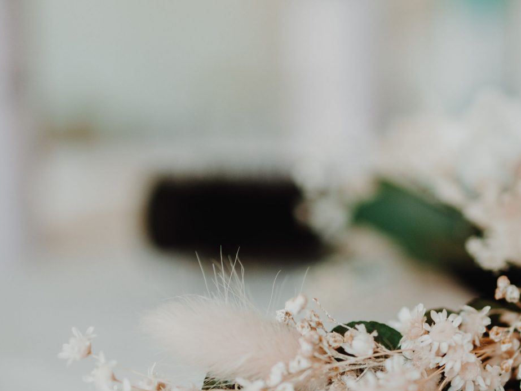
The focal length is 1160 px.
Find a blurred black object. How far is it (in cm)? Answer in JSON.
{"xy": [229, 218], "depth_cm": 52.9}
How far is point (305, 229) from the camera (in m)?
0.55
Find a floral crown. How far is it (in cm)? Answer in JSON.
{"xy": [418, 349], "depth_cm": 27.5}
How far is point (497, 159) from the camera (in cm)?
40.7
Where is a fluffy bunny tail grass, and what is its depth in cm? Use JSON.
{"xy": [221, 337], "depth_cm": 26.4}
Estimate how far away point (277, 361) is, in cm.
26.7
